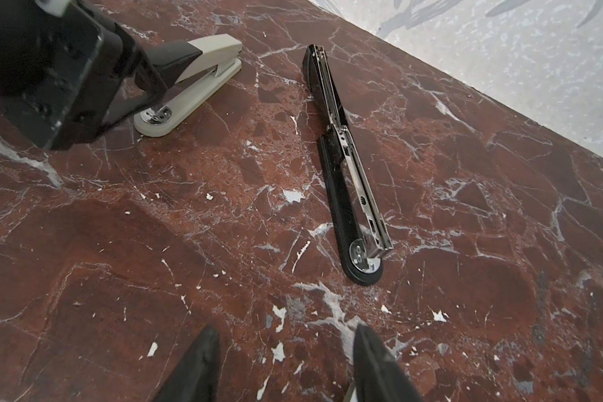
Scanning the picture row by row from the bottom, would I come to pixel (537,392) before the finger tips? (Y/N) Y.
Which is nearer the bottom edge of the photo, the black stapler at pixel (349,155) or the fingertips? The fingertips are nearer the bottom of the photo than the black stapler at pixel (349,155).
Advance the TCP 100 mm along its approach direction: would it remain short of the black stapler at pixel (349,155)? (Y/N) Y
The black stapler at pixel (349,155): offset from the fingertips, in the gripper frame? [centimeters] It's 6.9 cm to the right, 4.1 cm down and 21.3 cm forward in the gripper's frame.
